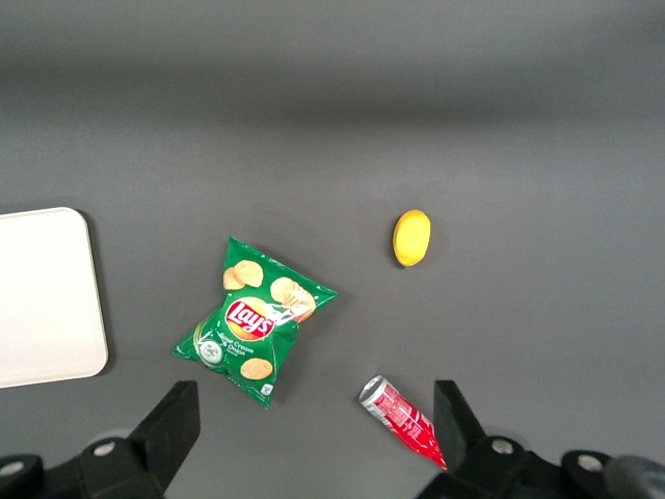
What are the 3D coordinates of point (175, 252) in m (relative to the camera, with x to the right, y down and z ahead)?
(-0.233, 0.008, 0.588)

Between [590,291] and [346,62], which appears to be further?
[590,291]

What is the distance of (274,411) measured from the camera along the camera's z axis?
61.6 centimetres

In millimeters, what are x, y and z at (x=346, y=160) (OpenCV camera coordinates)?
(11, -119, 570)

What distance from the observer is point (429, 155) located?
1.865 ft

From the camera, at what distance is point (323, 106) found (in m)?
0.560

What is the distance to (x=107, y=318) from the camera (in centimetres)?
60.2

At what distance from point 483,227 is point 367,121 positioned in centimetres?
22.0

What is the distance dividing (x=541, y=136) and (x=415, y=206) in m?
0.196

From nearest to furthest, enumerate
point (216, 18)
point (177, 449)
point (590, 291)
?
point (177, 449), point (216, 18), point (590, 291)

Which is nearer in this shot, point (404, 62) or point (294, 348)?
point (404, 62)

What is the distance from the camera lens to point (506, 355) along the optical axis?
1.989 feet

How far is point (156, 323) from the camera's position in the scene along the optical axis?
0.602m

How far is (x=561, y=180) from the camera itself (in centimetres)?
57.5

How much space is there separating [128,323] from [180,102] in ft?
1.063

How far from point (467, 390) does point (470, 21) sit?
1.726ft

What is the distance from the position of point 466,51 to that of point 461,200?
19.7cm

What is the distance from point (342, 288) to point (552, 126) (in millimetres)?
365

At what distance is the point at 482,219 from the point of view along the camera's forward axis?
579 mm

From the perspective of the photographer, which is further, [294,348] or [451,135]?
[294,348]

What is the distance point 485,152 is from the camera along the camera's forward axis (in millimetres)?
569

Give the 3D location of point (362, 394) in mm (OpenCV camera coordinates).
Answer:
(34, 217, 605)

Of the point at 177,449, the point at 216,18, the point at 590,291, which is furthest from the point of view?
the point at 590,291
